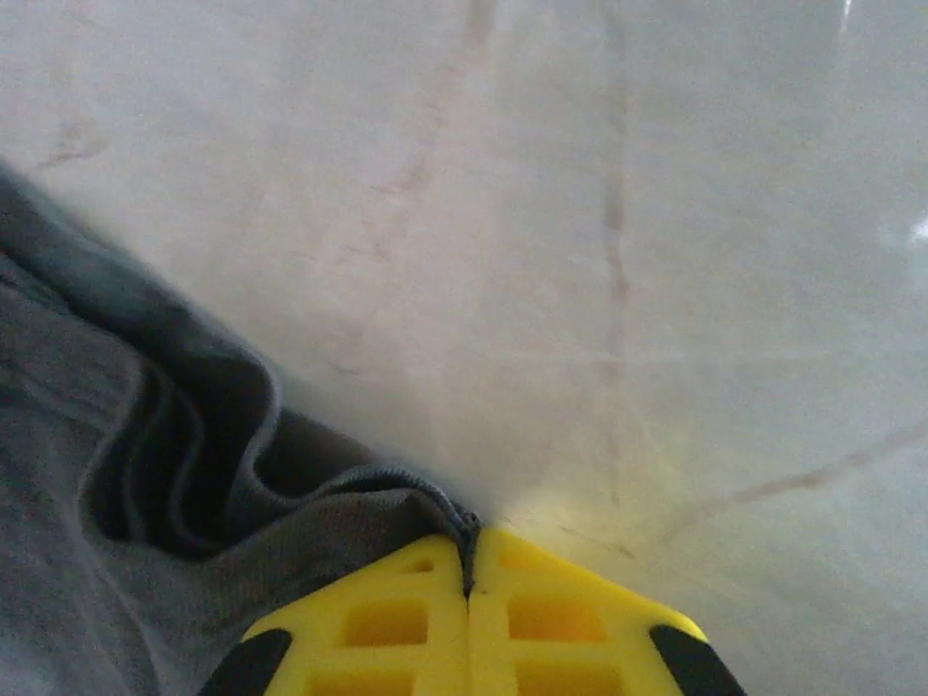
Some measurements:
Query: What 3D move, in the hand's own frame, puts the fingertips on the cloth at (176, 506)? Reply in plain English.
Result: To get to the cloth: 1.9 inches to the left, 0.3 inches up and 0.2 inches forward.
